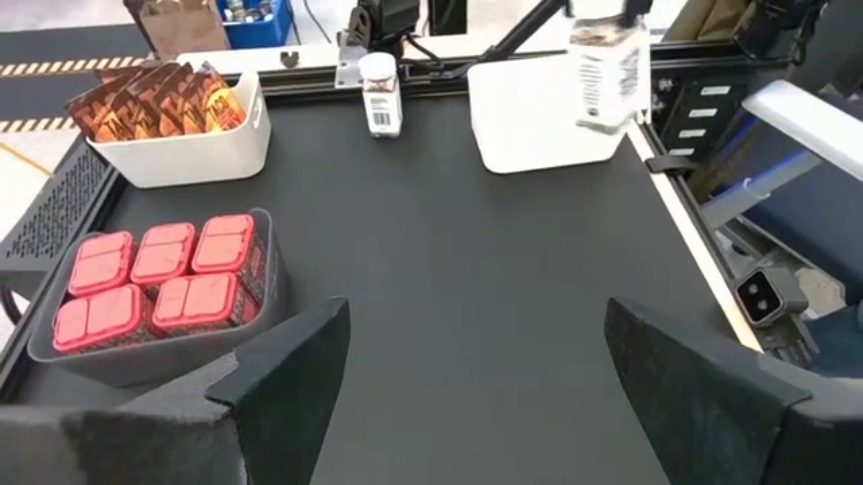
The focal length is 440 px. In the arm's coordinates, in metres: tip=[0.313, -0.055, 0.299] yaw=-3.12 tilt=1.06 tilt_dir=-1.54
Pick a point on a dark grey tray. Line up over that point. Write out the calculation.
Dark grey tray: at (159, 359)
Where the gripper would land: below the picture
Gap right in the picture ≈ -0.255 m
Gap up in the picture ≈ 0.118 m
Picture right, in the arm's axes = (cos(yaw), sin(yaw)) = (cos(-3.12), sin(-3.12)) = (-1.000, -0.022)
Picture up, in the arm's axes = (-sin(yaw), cos(yaw)) = (0.022, -1.000)
Move = gap right * picture right + gap up * picture up = -0.255 * (-1.000, -0.022) + 0.118 * (0.022, -1.000) = (0.258, -0.112) m
New position = tip + move = (0.313, -0.055) + (0.258, -0.112) = (0.571, -0.167) m
Length of the move = sqrt(0.258^2 + (-0.112)^2) = 0.281 m
Lined up to begin with (within 0.02 m)? 0.281 >= 0.02, so no
